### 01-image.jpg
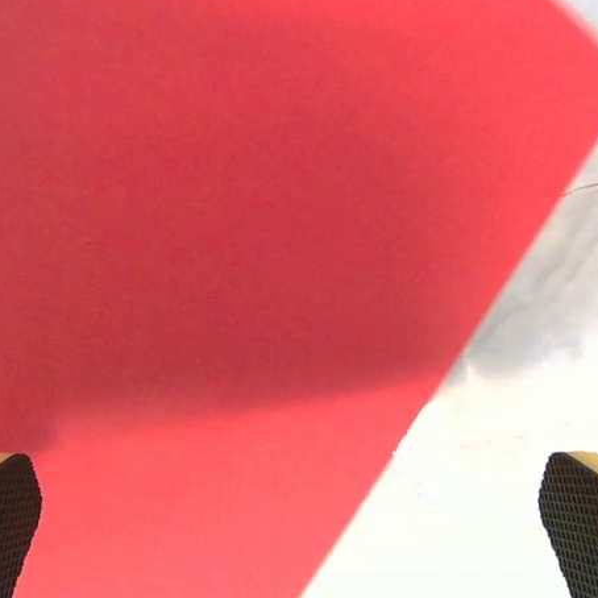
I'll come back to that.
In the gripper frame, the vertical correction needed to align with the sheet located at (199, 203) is 4.2 centimeters up.
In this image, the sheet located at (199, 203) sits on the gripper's left.
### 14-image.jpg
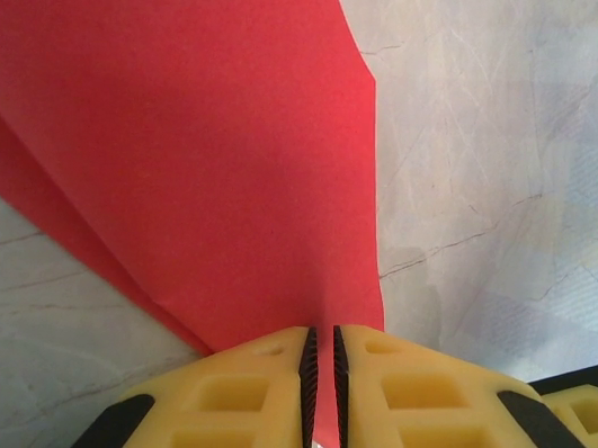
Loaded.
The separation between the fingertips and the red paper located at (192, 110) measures 5.6 centimeters.
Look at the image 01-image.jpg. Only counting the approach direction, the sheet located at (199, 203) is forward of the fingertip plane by 3.0 centimeters.
